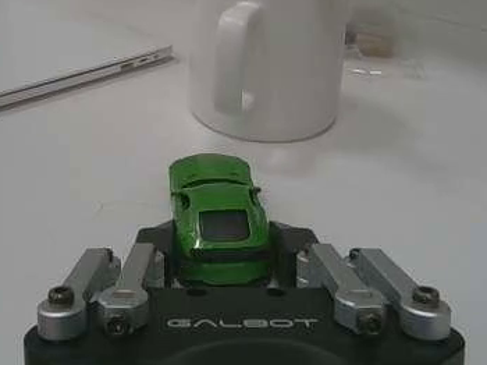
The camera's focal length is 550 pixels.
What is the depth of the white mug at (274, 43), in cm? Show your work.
Physical size ≈ 8.5 cm
Opposite edges: (193, 38), (345, 49)
Size in the image = √((345 - 193)² + (49 - 38)²) = 152 px
Distance = focal length × physical size / size in the image = 550 × 8.5 / 152 = 30.8 cm
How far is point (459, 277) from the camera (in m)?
0.211
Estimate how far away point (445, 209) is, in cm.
25.2
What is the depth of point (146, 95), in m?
0.360
